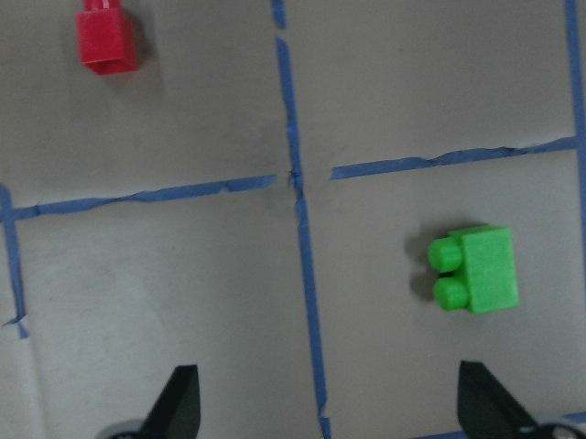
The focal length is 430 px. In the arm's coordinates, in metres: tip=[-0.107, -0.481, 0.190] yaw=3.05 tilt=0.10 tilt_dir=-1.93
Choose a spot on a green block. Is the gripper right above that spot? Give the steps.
Green block: pixel (474, 258)
Where the gripper would land: (304, 284)
Offset right in the image ≈ 0.128 m
Offset up in the image ≈ 0.023 m
Image right, in the arm's axes = (cos(yaw), sin(yaw)) = (cos(3.05), sin(3.05)) = (-0.996, 0.091)
Image up, in the arm's axes = (-sin(yaw), cos(yaw)) = (-0.091, -0.996)
Move = offset right × image right + offset up × image up = 0.128 × (-0.996, 0.091) + 0.023 × (-0.091, -0.996) = (-0.130, -0.011) m
Goal = tip + move = (-0.107, -0.481) + (-0.130, -0.011) = (-0.237, -0.492) m
Length of the move = √((-0.130)² + (-0.011)²) = 0.130 m
Lined up (within 0.02 m)? 0.130 ≥ 0.02, so no
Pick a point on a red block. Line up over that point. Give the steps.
Red block: pixel (104, 31)
Where the gripper would land: (304, 284)
Offset right in the image ≈ -0.142 m
Offset up in the image ≈ 0.194 m
Image right, in the arm's axes = (cos(yaw), sin(yaw)) = (cos(3.05), sin(3.05)) = (-0.996, 0.091)
Image up, in the arm's axes = (-sin(yaw), cos(yaw)) = (-0.091, -0.996)
Move = offset right × image right + offset up × image up = -0.142 × (-0.996, 0.091) + 0.194 × (-0.091, -0.996) = (0.124, -0.206) m
Goal = tip + move = (-0.107, -0.481) + (0.124, -0.206) = (0.017, -0.687) m
Length of the move = √(0.124² + (-0.206)²) = 0.240 m
Lined up to begin with (within 0.02 m)? 0.240 ≥ 0.02, so no
